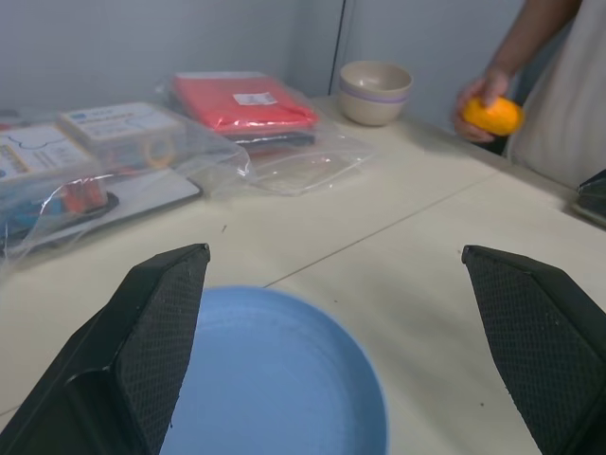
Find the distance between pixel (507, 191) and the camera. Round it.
57 centimetres
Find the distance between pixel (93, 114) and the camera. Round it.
44 centimetres
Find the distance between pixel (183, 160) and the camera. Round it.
44 centimetres
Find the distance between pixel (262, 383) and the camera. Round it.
26 centimetres
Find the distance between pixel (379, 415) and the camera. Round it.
24 centimetres
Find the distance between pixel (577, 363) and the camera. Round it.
6 centimetres
